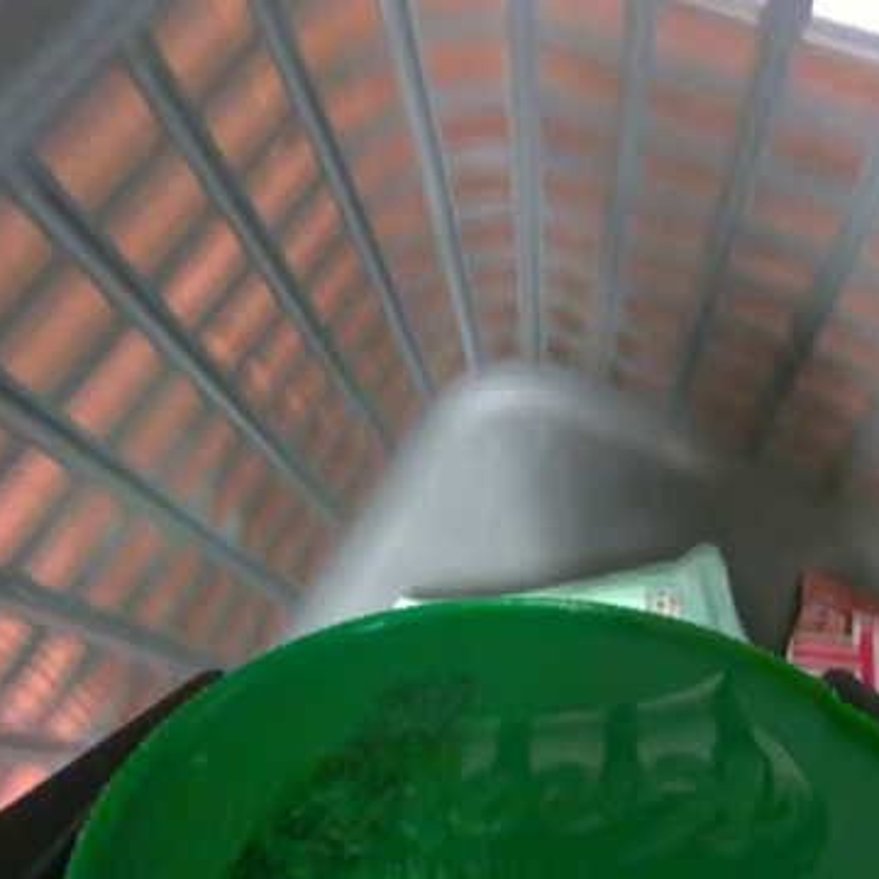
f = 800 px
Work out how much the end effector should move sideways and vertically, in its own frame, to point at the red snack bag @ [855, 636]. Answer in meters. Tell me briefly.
It's 0.131 metres to the right and 0.123 metres down.
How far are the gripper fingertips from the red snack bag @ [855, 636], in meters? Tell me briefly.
I estimate 0.243 metres.
